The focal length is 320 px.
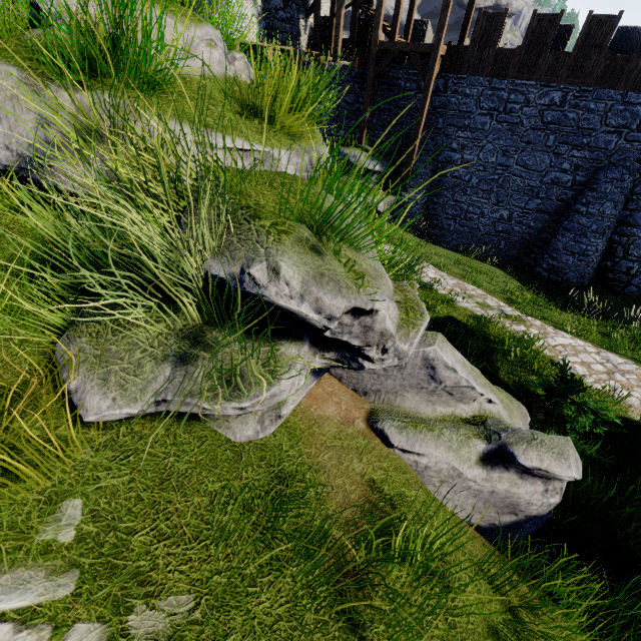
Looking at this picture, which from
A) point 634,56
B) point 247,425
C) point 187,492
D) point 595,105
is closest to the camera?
point 187,492

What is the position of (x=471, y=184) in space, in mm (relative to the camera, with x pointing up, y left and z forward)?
(7112, -7900, 16797)

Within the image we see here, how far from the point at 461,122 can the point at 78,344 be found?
62.1 ft

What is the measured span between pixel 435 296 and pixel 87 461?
9.07 m

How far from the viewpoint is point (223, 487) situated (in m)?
1.93

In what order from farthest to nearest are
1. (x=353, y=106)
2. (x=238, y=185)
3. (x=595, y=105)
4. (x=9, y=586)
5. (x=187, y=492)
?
(x=353, y=106) > (x=595, y=105) > (x=238, y=185) > (x=187, y=492) > (x=9, y=586)

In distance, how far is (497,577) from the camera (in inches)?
94.0

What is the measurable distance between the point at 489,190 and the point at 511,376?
516 inches

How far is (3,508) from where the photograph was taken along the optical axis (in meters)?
1.45

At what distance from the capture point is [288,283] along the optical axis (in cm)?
171

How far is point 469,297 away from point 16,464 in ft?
33.2

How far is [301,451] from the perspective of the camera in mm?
2357

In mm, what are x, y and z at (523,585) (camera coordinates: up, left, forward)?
(-1714, -1313, 2074)

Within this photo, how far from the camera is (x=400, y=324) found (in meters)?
2.26

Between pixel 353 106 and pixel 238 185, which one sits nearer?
pixel 238 185

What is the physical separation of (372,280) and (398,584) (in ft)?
6.00

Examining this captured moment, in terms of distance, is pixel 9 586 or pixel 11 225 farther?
pixel 11 225

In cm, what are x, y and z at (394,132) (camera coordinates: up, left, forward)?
(1021, -400, 1742)

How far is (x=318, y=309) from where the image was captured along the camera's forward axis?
1747 mm

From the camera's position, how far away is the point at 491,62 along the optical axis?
46.1 ft

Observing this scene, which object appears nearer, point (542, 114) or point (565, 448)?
point (565, 448)

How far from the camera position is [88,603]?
4.27 feet

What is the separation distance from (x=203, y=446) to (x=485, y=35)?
19194mm
